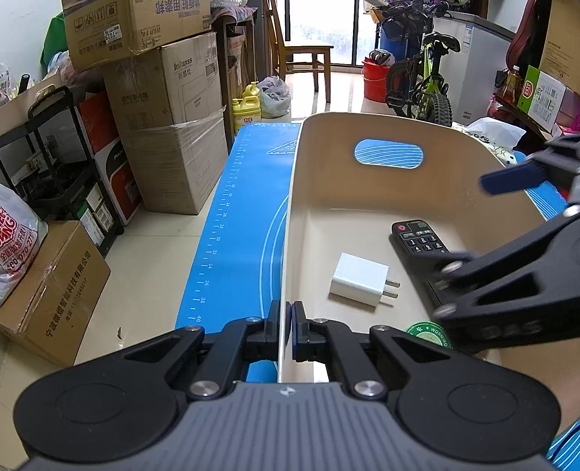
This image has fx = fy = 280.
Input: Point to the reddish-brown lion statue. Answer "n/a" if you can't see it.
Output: n/a
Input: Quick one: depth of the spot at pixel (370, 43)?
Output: Around 243.8 cm.
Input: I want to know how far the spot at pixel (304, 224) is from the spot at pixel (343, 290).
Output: Just about 8.8 cm.
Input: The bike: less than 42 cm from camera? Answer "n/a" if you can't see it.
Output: no
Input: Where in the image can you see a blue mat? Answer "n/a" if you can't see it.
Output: (243, 219)
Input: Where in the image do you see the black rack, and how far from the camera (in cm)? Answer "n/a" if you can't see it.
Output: (59, 163), 70.6 cm
